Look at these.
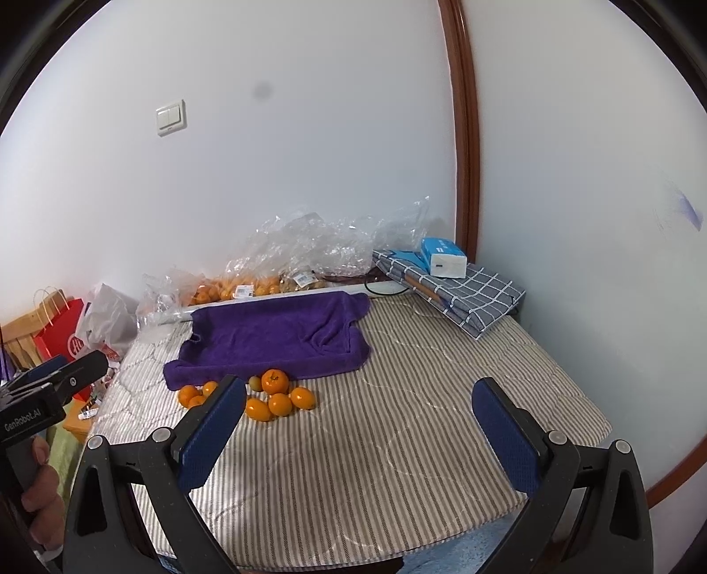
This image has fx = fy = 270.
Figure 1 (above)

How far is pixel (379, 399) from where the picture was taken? 386 mm
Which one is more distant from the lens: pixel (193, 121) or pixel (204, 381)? pixel (193, 121)
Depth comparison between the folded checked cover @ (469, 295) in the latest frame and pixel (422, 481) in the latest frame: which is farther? the folded checked cover @ (469, 295) in the latest frame
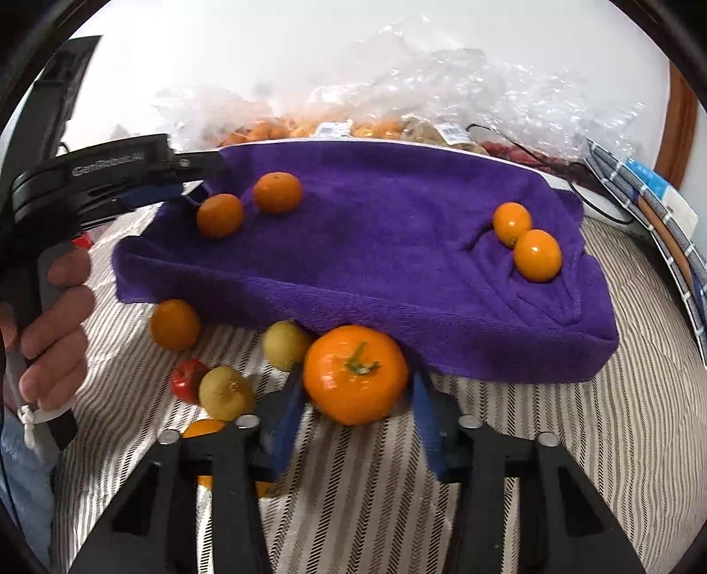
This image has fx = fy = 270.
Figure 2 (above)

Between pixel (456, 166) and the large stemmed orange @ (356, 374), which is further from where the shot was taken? pixel (456, 166)
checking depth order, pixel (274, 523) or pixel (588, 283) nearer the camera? pixel (274, 523)
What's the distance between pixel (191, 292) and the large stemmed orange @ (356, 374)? 112 mm
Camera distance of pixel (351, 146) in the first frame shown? 627 mm
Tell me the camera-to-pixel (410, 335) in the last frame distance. 114 mm
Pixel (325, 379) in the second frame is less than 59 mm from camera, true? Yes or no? no
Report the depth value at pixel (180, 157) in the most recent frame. 115 mm
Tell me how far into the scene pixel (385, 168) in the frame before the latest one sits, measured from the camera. 673 mm
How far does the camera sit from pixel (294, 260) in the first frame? 680 mm
